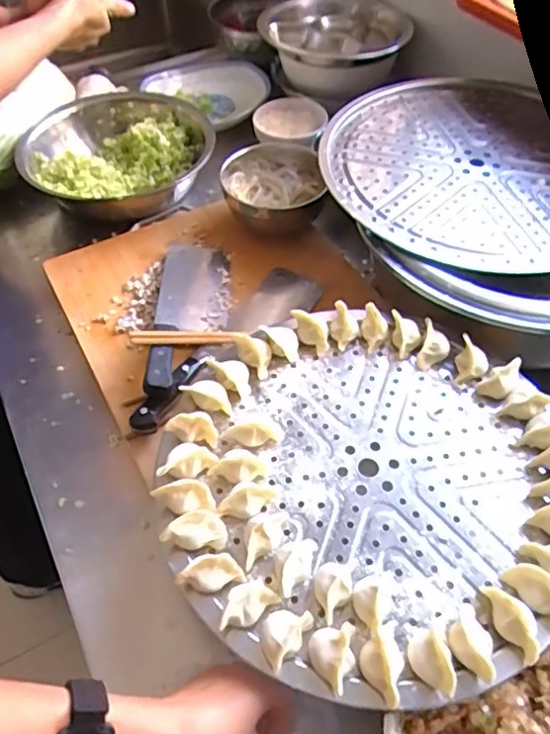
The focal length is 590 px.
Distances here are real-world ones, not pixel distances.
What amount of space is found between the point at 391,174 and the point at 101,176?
1.481 feet

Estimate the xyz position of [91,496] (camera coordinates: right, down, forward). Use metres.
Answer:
(-0.190, 0.134, 0.610)

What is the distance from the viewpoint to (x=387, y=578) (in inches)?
18.18

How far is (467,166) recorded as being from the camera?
743 mm

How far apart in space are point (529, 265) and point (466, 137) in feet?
0.810

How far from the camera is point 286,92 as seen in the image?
3.579ft

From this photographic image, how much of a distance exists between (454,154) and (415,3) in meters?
0.433

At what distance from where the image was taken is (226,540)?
478 mm

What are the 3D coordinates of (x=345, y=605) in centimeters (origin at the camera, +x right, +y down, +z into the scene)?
(5.4, 18.2, 45.0)

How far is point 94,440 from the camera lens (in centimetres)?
65.1

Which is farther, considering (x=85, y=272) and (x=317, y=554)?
(x=85, y=272)

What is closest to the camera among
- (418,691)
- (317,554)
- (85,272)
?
(418,691)

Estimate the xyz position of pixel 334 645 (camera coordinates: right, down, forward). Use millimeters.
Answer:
(42, 194, 410)

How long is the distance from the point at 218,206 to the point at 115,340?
291 millimetres

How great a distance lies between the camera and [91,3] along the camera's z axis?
0.693 metres

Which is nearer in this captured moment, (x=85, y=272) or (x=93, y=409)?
(x=93, y=409)

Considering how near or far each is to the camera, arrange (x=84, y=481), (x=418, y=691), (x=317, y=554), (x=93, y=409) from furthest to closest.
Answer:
(x=93, y=409) > (x=84, y=481) > (x=317, y=554) > (x=418, y=691)

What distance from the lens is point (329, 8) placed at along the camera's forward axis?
109.2 centimetres

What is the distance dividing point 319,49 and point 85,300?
2.032 feet

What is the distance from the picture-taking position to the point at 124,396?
0.674 m

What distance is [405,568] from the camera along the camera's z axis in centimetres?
46.8

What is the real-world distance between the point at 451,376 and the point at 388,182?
26.1 centimetres
